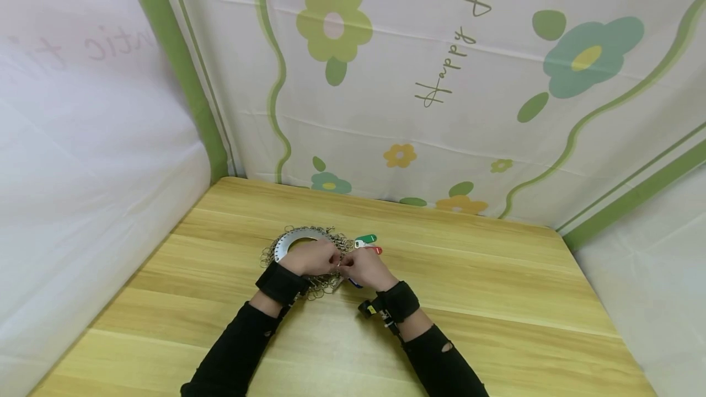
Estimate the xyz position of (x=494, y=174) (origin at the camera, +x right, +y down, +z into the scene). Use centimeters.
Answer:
(34.1, -6.7, 62.1)

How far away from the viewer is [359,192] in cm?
74.3

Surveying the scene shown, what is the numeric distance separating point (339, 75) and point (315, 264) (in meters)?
0.385

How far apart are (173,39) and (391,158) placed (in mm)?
492

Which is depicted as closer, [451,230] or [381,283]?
[381,283]

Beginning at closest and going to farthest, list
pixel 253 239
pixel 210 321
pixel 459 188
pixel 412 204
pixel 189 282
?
pixel 210 321, pixel 189 282, pixel 253 239, pixel 459 188, pixel 412 204

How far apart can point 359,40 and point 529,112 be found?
351 mm

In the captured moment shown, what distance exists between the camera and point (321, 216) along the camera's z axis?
68.2cm

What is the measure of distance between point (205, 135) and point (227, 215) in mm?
215

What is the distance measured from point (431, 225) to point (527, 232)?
0.280 metres

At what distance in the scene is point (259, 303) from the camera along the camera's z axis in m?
0.393

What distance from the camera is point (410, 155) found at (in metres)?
0.614

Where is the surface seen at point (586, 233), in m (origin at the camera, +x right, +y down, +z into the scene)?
(0.675, 0.111, 0.742)

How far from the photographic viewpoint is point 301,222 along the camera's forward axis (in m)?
0.657

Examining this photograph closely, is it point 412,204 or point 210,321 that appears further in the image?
point 412,204

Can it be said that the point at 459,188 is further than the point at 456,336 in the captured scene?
Yes

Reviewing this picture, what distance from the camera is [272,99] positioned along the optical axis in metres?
0.556

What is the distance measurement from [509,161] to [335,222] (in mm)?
442

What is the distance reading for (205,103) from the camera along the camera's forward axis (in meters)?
0.574

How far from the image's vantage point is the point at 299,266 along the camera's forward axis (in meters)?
0.422

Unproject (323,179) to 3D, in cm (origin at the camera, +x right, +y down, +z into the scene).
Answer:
(-8.1, -6.0, 70.2)

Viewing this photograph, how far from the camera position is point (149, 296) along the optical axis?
479mm

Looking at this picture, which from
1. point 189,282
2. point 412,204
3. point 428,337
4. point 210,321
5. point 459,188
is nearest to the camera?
point 428,337
